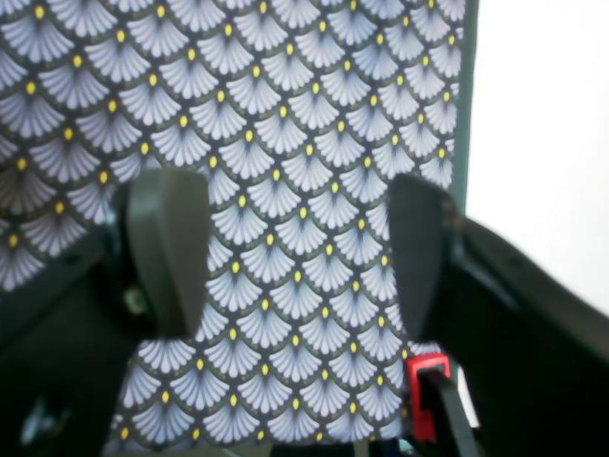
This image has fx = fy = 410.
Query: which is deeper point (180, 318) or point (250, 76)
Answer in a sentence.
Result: My answer is point (250, 76).
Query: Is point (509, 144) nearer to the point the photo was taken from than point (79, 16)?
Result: No.
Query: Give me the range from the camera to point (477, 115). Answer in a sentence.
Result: I'd estimate 0.291 meters.
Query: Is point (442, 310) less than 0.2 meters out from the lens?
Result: Yes.
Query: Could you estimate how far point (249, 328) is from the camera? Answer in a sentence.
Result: Point (249, 328) sits about 0.246 meters away.
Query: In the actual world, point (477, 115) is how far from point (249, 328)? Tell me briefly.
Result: Roughly 0.216 meters in a straight line.
